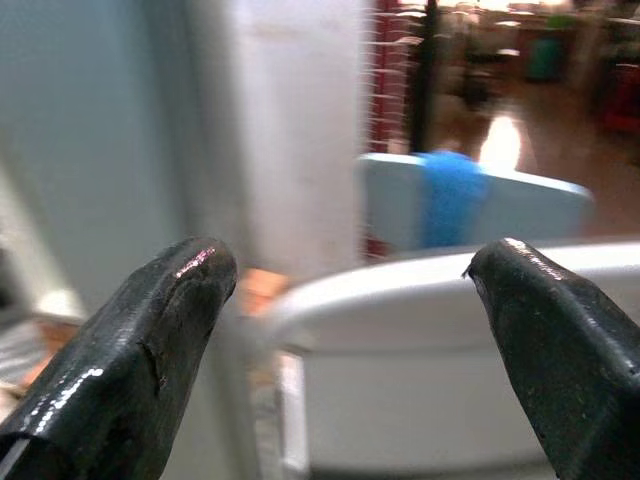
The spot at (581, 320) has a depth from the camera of 6.5 cm.
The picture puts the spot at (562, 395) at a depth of 6.8 cm.
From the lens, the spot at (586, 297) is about 6.9 cm away.
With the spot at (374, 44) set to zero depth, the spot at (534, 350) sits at -77.6 cm.
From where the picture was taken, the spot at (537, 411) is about 7.5 cm away.
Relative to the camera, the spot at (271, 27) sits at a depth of 86.1 cm.
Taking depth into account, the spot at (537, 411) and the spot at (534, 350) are 1.1 cm apart.
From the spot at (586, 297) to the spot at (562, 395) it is 1.7 cm.
